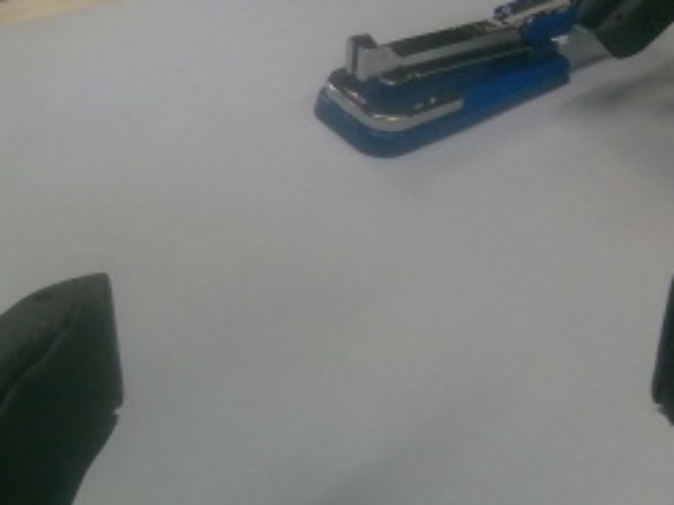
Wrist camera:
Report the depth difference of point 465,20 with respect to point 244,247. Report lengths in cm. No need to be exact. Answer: 15 cm
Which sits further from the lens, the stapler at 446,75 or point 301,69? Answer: Point 301,69
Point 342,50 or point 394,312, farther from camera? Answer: Point 342,50
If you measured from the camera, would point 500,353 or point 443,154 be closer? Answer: Point 500,353
